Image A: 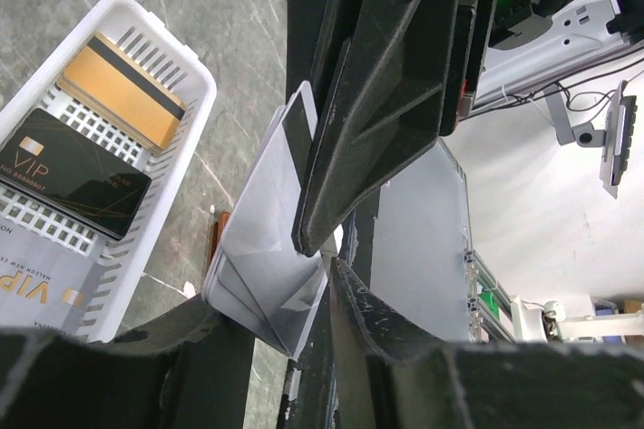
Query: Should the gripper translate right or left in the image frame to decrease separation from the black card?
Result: left
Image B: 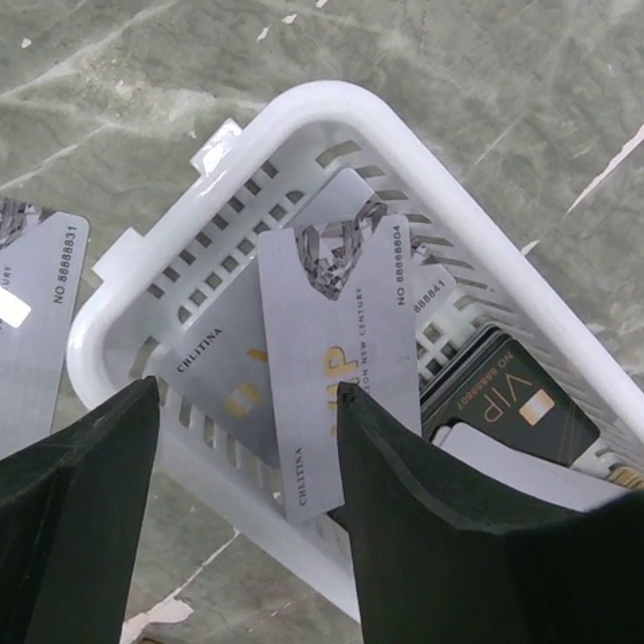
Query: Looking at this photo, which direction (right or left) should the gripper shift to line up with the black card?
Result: right
